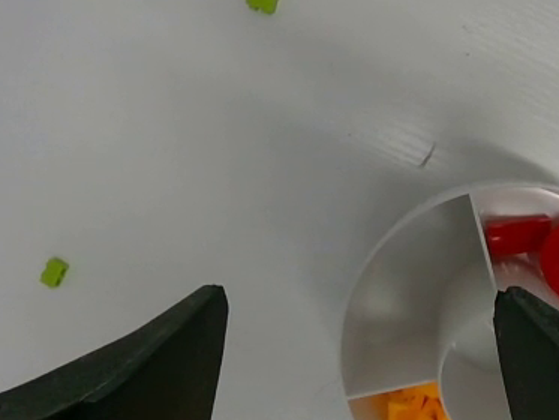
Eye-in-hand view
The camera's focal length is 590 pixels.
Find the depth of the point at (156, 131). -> 0.365 metres
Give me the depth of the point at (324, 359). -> 0.351 metres
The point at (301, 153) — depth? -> 0.342 metres
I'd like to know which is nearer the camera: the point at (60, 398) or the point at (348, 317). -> The point at (60, 398)
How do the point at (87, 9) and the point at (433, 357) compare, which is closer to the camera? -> The point at (433, 357)
